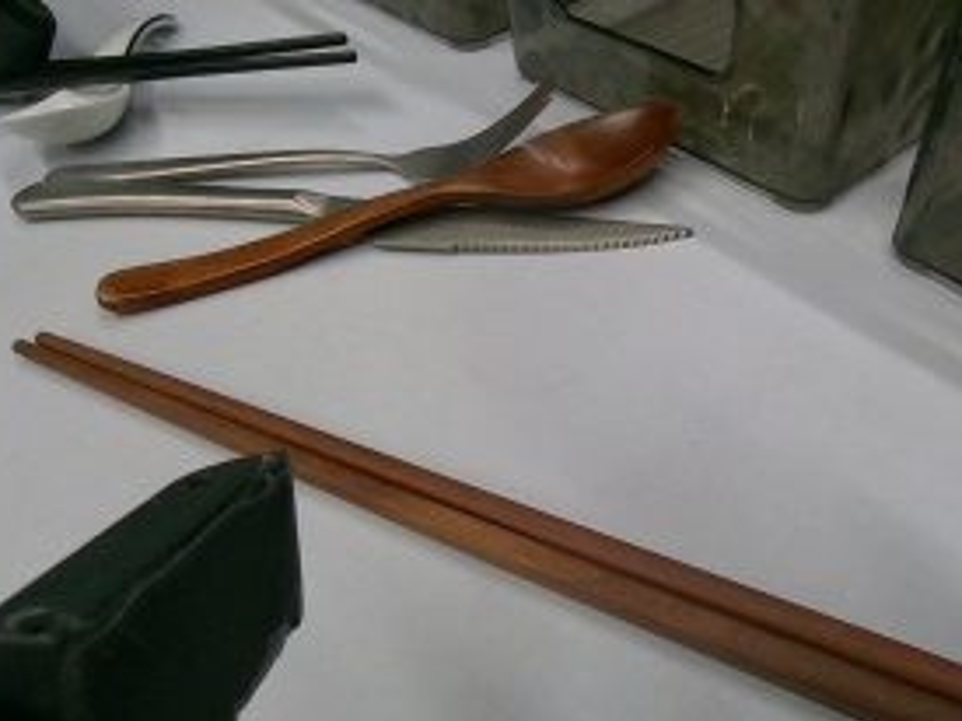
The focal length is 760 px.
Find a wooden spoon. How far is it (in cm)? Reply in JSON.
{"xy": [582, 162], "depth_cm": 23.3}
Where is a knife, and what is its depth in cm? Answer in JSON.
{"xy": [456, 232], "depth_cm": 23.5}
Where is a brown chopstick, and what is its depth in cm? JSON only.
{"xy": [834, 680], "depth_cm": 13.4}
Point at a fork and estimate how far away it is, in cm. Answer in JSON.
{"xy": [432, 162], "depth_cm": 26.1}
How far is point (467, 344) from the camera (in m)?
0.205
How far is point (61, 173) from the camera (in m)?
0.272
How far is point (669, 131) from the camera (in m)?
0.242
